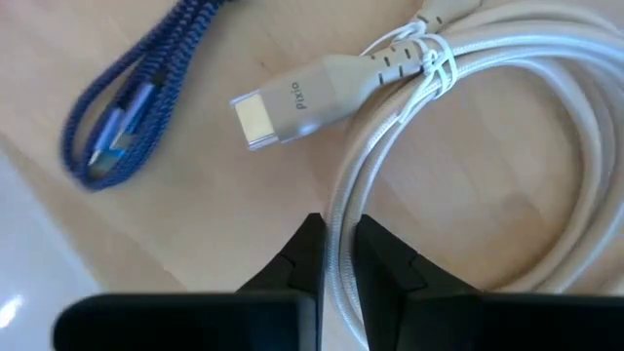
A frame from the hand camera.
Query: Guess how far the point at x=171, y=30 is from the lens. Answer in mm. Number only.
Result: 103
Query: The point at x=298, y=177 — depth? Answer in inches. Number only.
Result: 5
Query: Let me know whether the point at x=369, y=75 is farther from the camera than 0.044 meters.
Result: yes
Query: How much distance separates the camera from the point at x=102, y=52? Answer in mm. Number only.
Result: 112
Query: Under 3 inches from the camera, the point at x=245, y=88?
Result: no
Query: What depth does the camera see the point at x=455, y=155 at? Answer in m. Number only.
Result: 0.14
